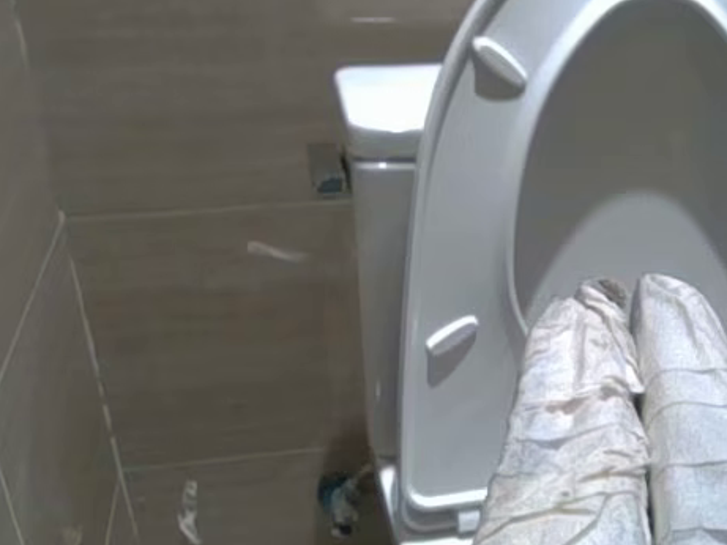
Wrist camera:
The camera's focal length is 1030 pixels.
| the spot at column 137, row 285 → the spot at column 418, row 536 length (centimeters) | 43.3 |
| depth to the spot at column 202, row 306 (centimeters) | 111.8 |
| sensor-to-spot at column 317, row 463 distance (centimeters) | 121.3 |
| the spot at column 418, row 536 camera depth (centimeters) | 83.5 |
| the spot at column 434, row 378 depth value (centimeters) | 79.0 |
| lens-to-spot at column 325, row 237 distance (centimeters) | 109.0 |
